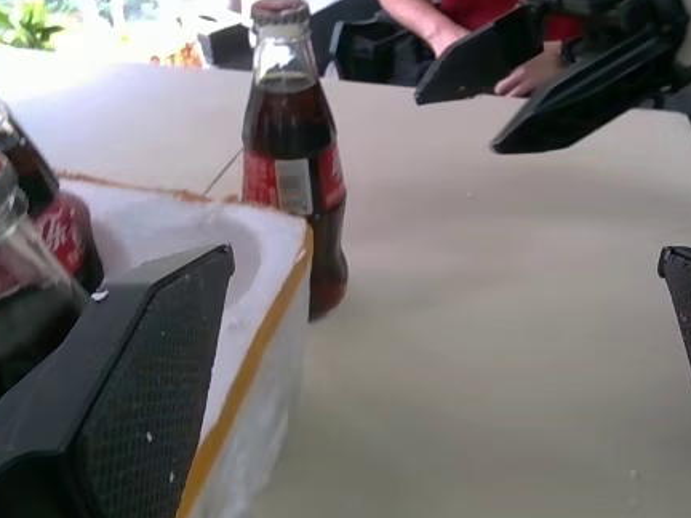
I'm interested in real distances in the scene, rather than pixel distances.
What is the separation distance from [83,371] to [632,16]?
240mm

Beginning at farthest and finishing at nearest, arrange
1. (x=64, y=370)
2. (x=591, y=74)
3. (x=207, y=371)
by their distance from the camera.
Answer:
(x=591, y=74) → (x=207, y=371) → (x=64, y=370)

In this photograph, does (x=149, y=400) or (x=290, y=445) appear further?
(x=290, y=445)

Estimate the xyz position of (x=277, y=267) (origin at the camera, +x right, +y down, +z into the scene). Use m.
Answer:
(-0.027, 0.003, 0.258)

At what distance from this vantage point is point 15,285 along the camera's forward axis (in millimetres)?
169

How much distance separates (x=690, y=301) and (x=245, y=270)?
0.625 ft

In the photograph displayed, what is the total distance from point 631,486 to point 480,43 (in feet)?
0.699

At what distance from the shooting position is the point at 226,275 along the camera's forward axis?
10.3 centimetres

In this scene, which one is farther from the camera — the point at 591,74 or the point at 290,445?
the point at 290,445

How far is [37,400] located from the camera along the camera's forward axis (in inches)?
2.50

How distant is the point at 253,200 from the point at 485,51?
0.458 feet

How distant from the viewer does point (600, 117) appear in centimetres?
23.2

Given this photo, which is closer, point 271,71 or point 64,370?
point 64,370

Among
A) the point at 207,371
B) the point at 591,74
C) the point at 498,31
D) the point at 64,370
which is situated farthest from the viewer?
the point at 498,31

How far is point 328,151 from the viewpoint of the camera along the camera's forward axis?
322 mm

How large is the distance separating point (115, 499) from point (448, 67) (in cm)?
27.7

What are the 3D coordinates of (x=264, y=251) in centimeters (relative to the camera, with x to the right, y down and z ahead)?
(-3.3, -0.3, 26.7)

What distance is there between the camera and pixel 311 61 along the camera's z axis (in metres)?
0.306

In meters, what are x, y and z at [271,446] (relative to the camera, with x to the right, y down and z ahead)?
(-0.031, 0.078, 0.273)

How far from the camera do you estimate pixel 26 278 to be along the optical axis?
171mm

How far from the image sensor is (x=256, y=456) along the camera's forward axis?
25.3 cm

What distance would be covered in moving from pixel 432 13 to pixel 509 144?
77.1 centimetres

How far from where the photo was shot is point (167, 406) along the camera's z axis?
78 mm
